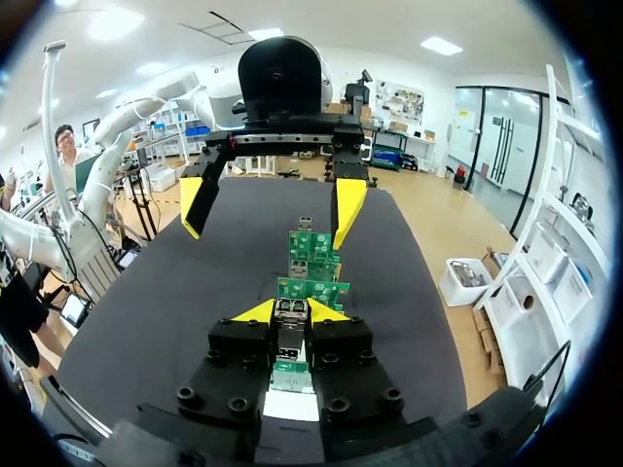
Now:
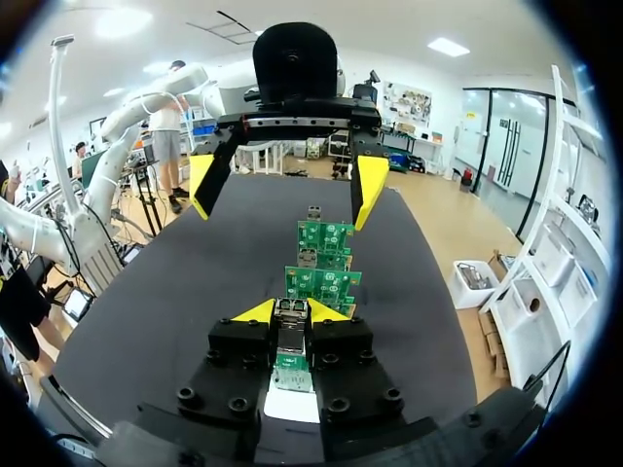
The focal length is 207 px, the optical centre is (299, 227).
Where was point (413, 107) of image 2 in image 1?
[405, 105]
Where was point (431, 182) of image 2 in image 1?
[424, 180]
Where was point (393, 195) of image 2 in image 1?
[384, 196]
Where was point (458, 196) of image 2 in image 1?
[450, 193]
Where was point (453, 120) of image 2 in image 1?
[445, 118]
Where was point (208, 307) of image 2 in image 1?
[205, 312]
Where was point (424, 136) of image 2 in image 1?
[417, 134]
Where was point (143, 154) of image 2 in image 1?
[136, 156]
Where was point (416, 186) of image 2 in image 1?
[408, 184]
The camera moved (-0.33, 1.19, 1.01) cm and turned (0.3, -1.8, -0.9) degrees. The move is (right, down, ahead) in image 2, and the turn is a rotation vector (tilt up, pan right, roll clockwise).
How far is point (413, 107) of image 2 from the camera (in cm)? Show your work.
In image 1: (405, 105)
Lens distortion: too large to triangulate
Depth ~ 312.5 cm
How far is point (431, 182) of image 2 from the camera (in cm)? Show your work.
In image 1: (424, 180)
Lens distortion: too large to triangulate
Depth ~ 310.2 cm
